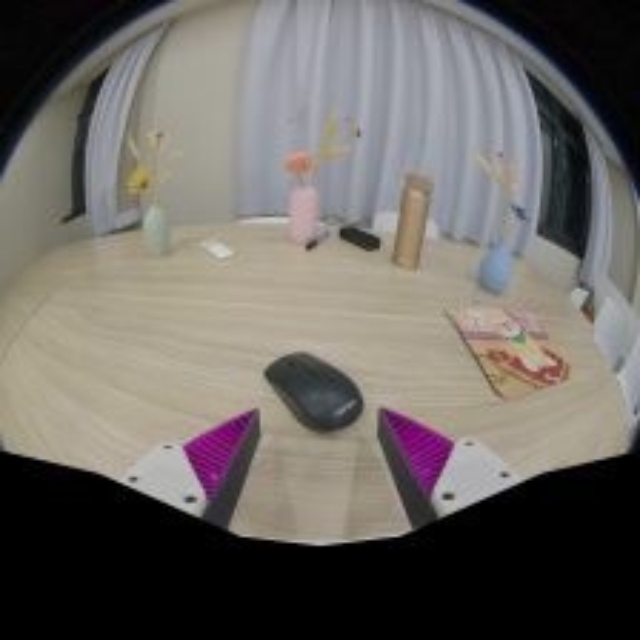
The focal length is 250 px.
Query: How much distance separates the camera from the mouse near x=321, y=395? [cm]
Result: Estimated at 21.0 cm.
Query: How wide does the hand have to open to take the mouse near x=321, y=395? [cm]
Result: Close to 5.6 cm.
